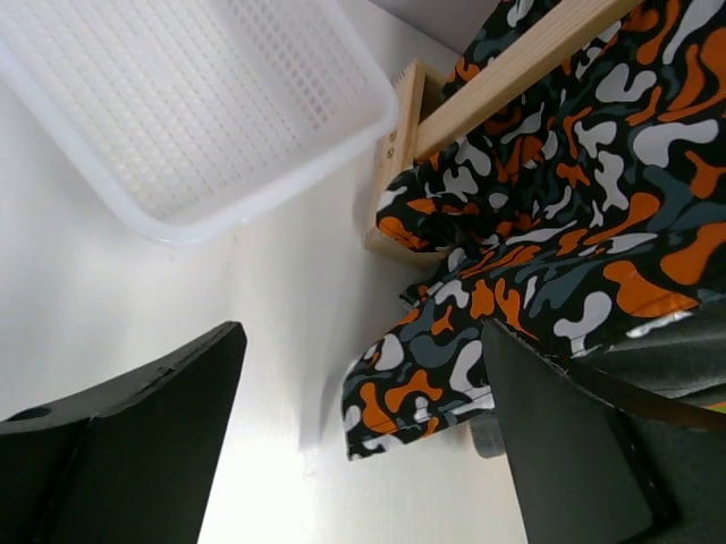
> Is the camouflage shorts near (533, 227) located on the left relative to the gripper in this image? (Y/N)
N.
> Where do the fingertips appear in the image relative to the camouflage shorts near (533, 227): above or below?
Below.
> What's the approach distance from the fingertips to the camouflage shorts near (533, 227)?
18.8 centimeters.
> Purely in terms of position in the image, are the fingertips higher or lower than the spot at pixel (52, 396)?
Higher.
